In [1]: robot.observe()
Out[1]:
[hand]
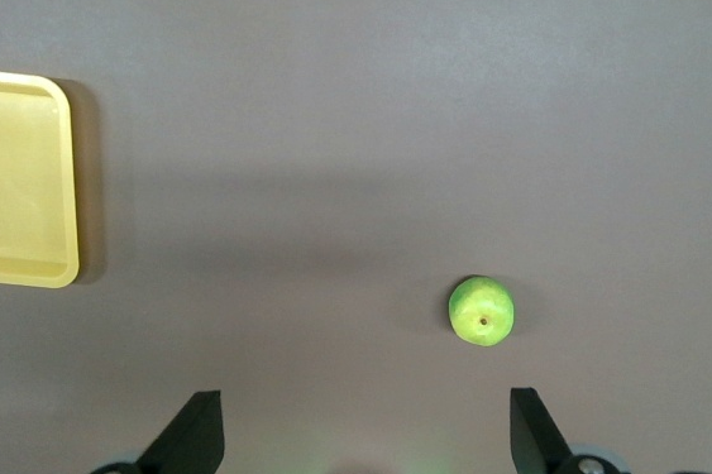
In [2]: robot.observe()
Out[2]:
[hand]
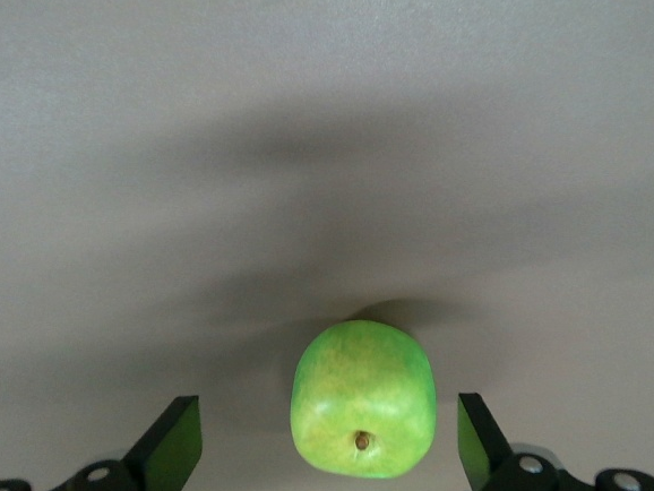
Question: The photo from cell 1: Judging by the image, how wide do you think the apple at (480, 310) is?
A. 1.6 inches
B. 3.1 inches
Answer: B.

